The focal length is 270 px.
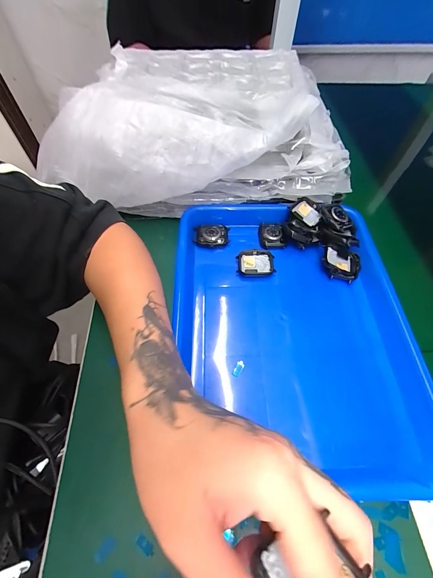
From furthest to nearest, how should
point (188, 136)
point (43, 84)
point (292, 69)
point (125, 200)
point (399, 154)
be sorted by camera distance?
point (43, 84)
point (399, 154)
point (292, 69)
point (125, 200)
point (188, 136)

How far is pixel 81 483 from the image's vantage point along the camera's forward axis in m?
0.242

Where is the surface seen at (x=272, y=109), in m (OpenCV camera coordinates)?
(0.066, -0.209, 0.320)

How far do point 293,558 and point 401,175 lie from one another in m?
0.987

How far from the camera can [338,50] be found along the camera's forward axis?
1.015 metres

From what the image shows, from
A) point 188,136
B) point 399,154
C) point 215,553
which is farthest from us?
point 399,154

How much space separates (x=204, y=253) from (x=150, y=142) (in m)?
0.149

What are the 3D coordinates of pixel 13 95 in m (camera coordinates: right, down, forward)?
(-0.741, -0.706, 1.000)

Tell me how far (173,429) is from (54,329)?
290 millimetres

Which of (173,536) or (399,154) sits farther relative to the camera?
(399,154)

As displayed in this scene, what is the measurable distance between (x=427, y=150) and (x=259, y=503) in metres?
0.935

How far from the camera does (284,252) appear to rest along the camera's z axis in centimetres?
37.5

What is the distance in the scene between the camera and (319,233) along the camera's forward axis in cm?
35.9

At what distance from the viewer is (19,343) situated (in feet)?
0.973

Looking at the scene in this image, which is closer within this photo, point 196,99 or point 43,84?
point 196,99

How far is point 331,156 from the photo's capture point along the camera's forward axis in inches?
13.41

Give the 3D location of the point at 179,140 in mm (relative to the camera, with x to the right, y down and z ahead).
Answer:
(-44, -175, 323)

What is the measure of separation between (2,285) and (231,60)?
0.494 m

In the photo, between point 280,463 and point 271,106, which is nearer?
point 280,463

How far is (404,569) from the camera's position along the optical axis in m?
0.211

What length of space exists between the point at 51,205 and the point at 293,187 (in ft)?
0.930

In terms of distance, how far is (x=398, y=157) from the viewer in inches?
31.41

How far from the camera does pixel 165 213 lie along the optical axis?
40.0 cm
